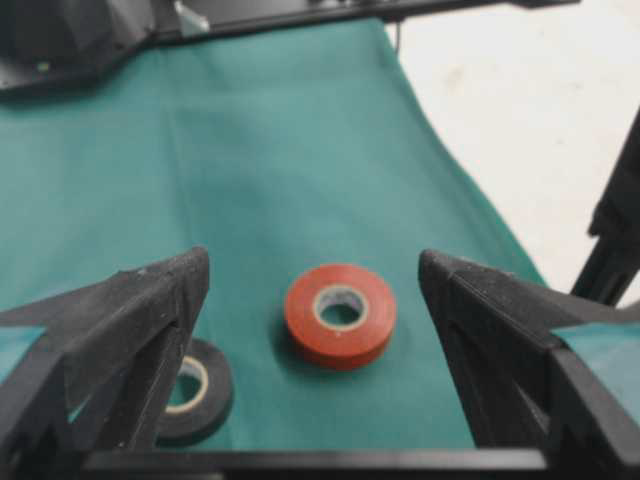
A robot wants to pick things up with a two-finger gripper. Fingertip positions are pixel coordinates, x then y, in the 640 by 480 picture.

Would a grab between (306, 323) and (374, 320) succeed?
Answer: No

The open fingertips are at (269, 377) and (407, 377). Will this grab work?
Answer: No

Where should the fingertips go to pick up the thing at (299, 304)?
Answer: [[274, 312], [406, 325]]

